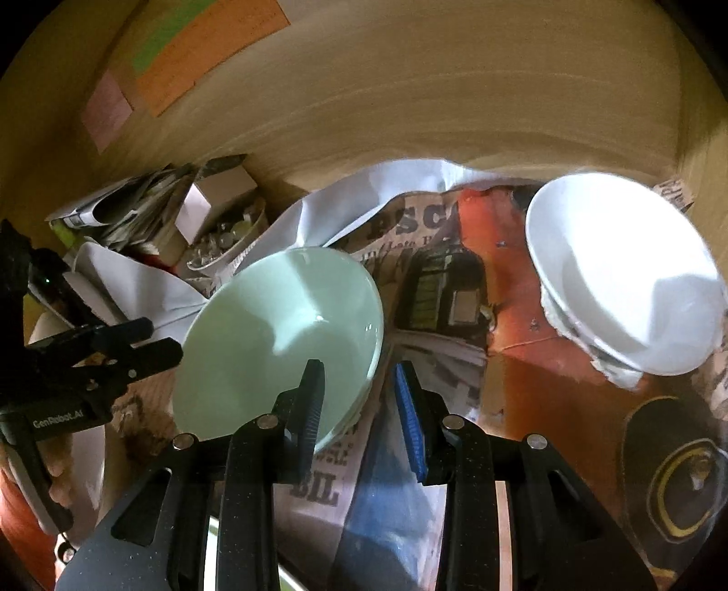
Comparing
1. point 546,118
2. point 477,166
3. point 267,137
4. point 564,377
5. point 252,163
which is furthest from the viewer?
point 252,163

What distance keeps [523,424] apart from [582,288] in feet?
0.312

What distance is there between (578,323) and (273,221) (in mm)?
304

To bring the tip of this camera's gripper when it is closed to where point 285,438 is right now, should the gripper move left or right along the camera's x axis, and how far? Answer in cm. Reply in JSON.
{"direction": "left", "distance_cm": 2.1}

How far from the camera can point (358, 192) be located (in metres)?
0.233

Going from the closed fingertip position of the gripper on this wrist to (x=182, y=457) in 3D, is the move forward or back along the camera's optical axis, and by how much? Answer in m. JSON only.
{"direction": "back", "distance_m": 0.073}

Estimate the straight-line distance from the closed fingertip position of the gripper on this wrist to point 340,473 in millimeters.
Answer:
58

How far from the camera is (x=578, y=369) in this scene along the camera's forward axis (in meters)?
0.116

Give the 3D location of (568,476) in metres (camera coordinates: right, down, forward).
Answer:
(0.055, 0.046, 0.046)

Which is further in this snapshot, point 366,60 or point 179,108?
point 179,108

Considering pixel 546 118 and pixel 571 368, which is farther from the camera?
pixel 546 118

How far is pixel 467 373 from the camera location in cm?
14.3

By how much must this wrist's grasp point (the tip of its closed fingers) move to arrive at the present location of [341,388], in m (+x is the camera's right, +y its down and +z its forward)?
(-0.010, 0.013, 0.023)

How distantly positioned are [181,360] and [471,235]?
9.04 inches

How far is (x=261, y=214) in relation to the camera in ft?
0.865

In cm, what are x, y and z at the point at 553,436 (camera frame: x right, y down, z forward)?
(9.8, 6.8, 10.3)

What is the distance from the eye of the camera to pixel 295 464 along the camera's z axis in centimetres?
6.4

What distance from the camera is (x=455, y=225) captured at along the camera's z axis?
222mm

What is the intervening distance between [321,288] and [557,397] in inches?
6.15

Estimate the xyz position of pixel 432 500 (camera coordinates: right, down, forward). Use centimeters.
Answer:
(3.7, 9.8, 10.8)

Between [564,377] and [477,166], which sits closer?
[564,377]

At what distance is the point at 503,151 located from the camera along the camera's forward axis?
0.183 m

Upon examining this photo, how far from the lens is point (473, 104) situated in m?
0.160

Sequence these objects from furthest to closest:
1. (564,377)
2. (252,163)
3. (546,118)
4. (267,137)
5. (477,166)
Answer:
1. (252,163)
2. (267,137)
3. (477,166)
4. (546,118)
5. (564,377)

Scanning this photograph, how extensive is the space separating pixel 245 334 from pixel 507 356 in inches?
6.67

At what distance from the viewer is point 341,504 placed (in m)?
0.119

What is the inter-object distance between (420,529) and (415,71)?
285 mm
